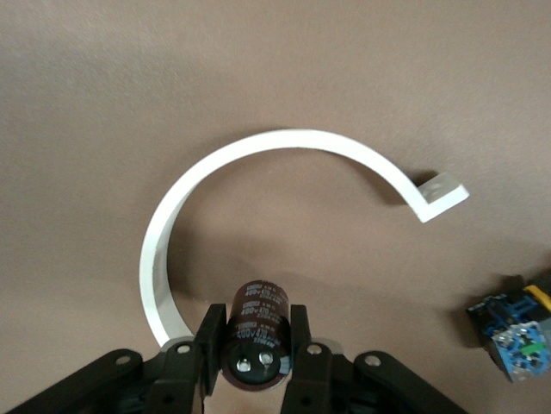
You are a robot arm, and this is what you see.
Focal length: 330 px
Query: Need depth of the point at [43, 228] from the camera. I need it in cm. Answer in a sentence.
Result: The point at [43, 228] lies at roughly 18.6cm from the camera.
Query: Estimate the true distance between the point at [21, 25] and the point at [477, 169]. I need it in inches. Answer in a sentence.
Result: The actual distance between the point at [21, 25] and the point at [477, 169] is close to 9.4in.
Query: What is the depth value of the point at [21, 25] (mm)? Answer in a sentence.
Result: The point at [21, 25] is at a depth of 159mm.
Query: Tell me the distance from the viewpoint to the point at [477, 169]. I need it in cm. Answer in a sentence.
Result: The point at [477, 169] sits 17.6cm from the camera.
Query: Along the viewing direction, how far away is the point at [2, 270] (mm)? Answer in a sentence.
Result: The point at [2, 270] appears at a camera distance of 193mm.
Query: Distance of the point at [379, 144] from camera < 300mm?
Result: Yes.
